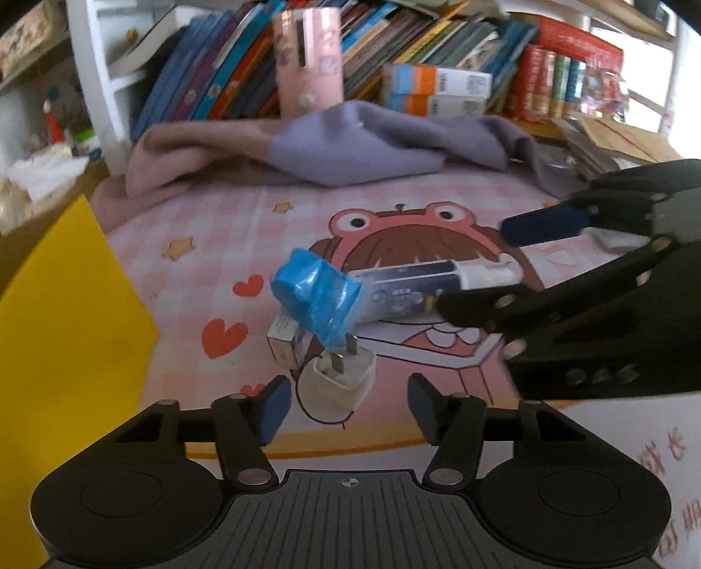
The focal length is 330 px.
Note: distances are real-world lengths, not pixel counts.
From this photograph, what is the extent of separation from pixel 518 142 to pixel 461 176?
96mm

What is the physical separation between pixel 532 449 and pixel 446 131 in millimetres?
360

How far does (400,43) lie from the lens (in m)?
0.350

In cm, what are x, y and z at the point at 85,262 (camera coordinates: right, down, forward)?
(-13.8, -2.1, 12.7)

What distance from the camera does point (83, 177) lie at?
1.125 ft

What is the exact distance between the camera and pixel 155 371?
186 millimetres

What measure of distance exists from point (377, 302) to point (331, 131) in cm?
20.7

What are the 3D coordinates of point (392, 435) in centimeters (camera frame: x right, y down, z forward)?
(2.1, 7.0, 16.1)

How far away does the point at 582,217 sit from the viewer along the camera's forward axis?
12.1cm

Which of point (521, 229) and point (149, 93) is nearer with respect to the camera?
point (521, 229)

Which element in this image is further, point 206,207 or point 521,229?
point 206,207

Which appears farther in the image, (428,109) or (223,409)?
(428,109)

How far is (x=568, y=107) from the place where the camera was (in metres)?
0.437

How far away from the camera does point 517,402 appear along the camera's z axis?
0.556 feet

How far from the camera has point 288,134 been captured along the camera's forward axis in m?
0.289

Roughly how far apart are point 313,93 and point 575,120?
14.00 inches

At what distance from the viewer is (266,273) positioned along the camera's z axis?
245mm
